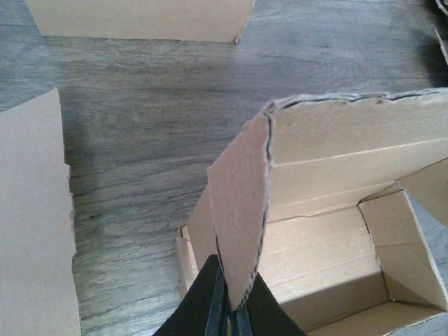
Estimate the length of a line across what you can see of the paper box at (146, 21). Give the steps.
Physical size ≈ 17.9 cm
Edges: (35, 21), (246, 21)
Size in the image = 246 - 35 = 211 px
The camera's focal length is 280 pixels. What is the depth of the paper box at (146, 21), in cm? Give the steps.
Depth = focal length · physical size / size in the image = 280 · 17.9 / 211 = 23.8 cm
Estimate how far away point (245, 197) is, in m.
0.069
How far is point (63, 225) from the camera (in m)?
0.166
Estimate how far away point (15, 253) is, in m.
0.172
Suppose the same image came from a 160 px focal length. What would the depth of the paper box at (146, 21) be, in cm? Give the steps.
Depth = focal length · physical size / size in the image = 160 · 17.9 / 211 = 13.6 cm
